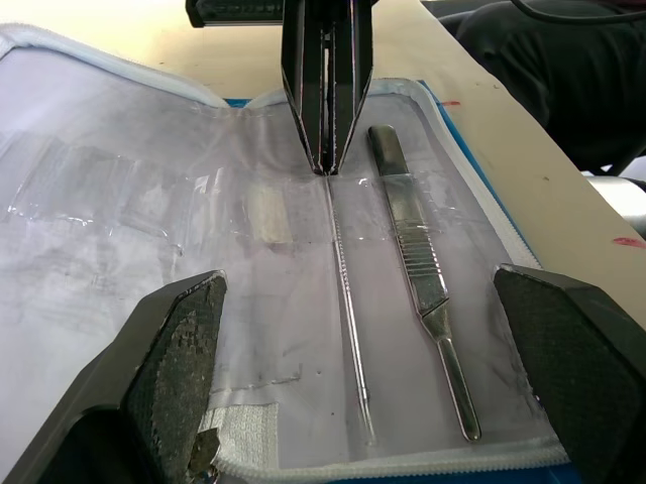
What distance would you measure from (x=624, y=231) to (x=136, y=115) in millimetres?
177

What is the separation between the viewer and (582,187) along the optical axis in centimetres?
13.3

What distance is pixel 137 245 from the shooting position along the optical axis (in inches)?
4.35

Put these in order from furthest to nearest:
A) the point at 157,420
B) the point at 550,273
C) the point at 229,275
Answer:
1. the point at 229,275
2. the point at 550,273
3. the point at 157,420

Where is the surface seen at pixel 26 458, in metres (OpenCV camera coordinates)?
(-0.039, 0.028, 0.051)

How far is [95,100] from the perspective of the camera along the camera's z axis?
0.504 feet

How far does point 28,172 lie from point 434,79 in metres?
0.175

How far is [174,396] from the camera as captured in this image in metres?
0.066

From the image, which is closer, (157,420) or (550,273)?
(157,420)

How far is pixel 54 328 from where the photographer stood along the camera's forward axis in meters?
0.091

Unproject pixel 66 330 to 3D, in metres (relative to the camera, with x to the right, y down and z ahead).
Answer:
(-0.060, 0.021, 0.091)

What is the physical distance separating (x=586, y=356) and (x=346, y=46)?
113mm

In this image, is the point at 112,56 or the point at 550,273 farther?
the point at 112,56

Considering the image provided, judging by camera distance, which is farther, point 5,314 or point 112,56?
point 112,56

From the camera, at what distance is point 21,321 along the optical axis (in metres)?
0.091

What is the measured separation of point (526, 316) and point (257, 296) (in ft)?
0.203

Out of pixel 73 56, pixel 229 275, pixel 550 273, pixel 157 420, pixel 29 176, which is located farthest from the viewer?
pixel 73 56

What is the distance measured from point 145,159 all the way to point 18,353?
77 millimetres

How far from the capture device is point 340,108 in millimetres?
130

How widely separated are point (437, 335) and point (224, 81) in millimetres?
162

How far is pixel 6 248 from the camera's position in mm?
107

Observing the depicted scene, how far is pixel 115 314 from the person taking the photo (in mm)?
96

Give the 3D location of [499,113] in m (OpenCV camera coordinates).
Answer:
(0.075, -0.054, 0.168)
